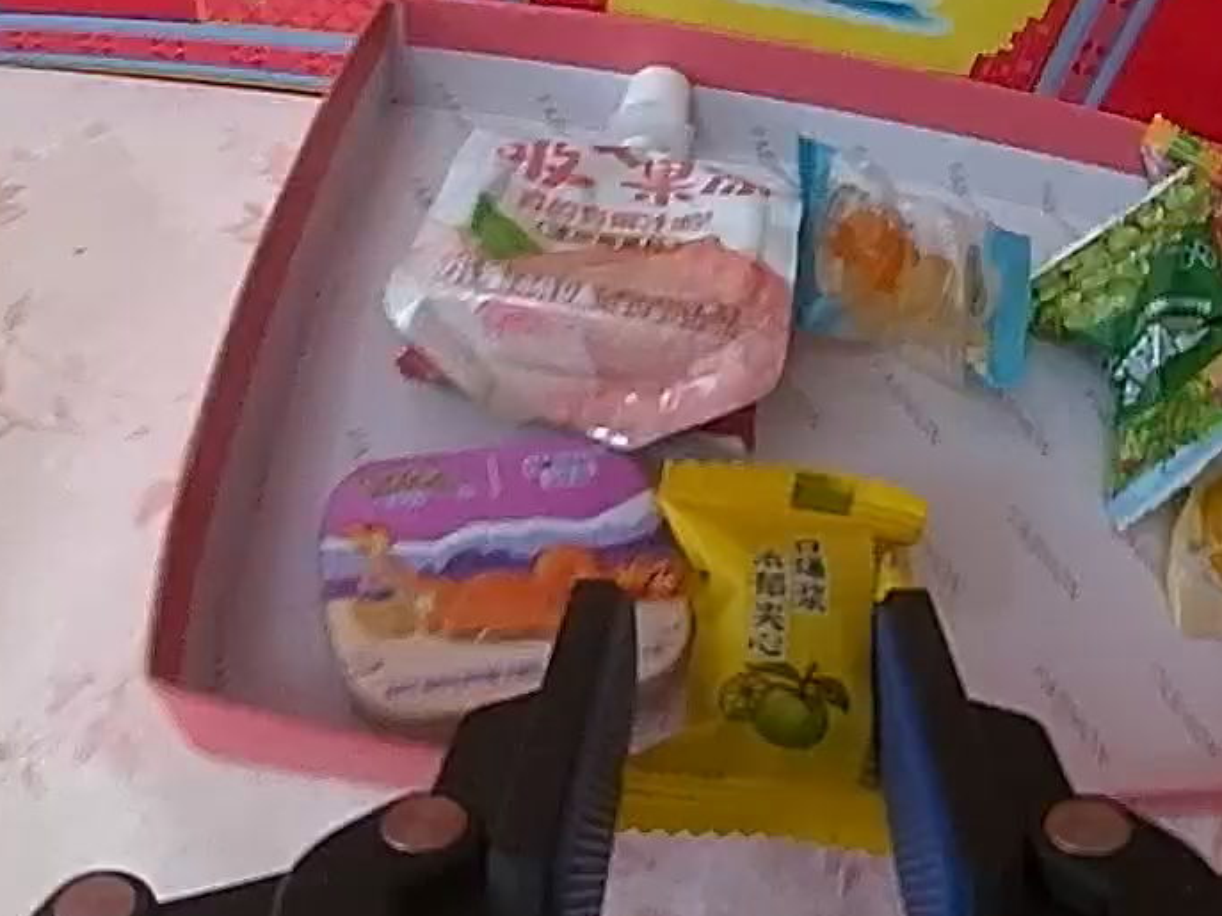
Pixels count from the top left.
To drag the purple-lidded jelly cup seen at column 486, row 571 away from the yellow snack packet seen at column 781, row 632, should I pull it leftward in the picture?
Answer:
yes
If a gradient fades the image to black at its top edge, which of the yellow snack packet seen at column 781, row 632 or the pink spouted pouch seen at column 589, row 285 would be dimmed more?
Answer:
the pink spouted pouch
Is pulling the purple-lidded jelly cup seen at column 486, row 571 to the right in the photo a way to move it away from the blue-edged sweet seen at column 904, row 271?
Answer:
no
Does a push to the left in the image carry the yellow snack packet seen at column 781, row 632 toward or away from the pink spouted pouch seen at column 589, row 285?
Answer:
toward
